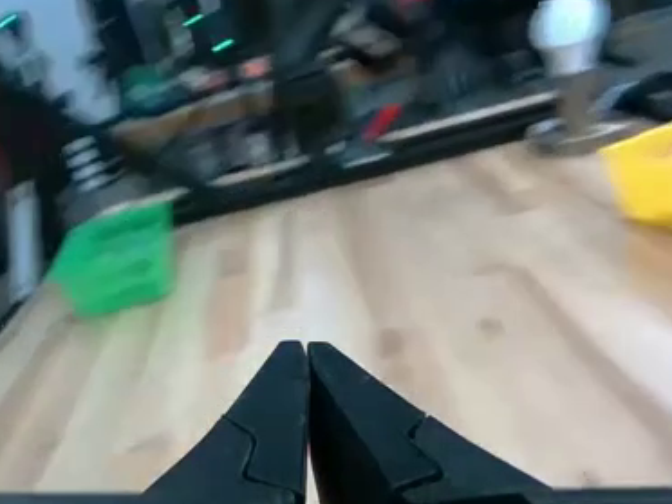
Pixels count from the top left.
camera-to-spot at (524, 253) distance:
0.488 m.
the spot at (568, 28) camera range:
0.634 m.
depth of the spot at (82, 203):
0.747 m.
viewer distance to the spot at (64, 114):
0.694 m.
